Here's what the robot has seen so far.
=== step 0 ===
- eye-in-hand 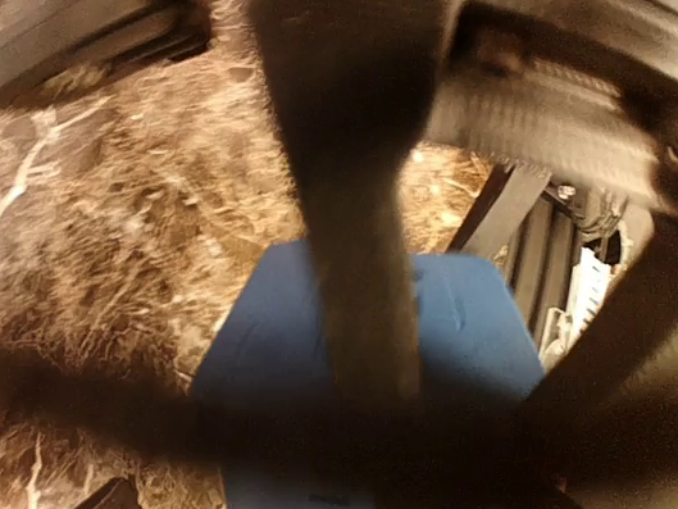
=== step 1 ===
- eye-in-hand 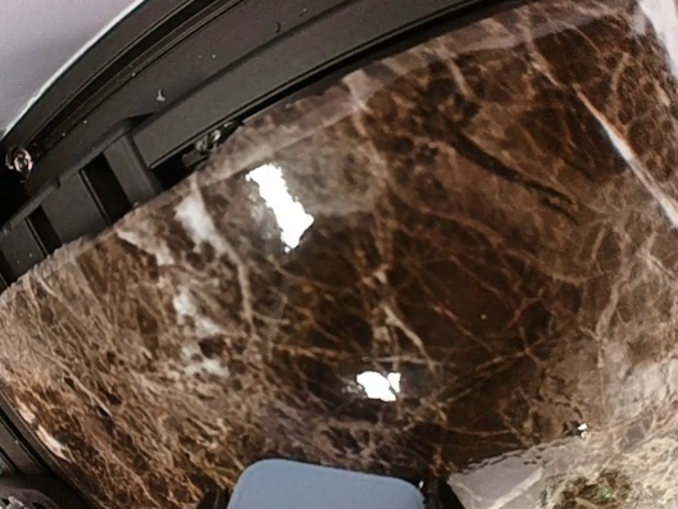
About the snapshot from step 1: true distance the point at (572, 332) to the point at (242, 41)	0.103 m
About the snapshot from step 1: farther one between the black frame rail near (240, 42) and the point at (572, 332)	the black frame rail near (240, 42)
